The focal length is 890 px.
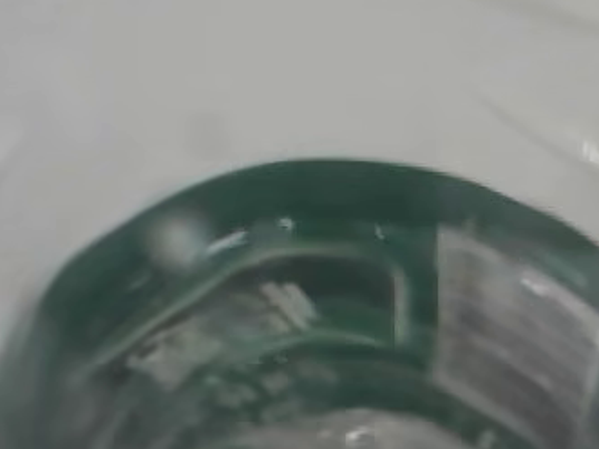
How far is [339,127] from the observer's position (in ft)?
0.843

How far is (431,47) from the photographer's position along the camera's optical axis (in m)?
0.294

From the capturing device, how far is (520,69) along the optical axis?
11.04 inches

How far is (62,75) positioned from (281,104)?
0.073 metres

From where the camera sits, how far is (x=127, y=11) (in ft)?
1.048

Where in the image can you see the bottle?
[364, 384]

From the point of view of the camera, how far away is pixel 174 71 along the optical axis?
0.936 ft

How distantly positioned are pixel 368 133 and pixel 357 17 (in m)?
0.075

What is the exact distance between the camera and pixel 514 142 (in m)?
0.249

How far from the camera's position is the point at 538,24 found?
1.001 feet

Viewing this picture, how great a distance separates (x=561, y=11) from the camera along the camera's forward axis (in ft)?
1.025

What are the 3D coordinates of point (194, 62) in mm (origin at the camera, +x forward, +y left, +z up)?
(290, 34, 53)

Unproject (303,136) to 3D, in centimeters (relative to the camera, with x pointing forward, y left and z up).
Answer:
(25.4, -0.1, 2.5)

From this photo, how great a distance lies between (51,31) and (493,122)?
0.508 ft
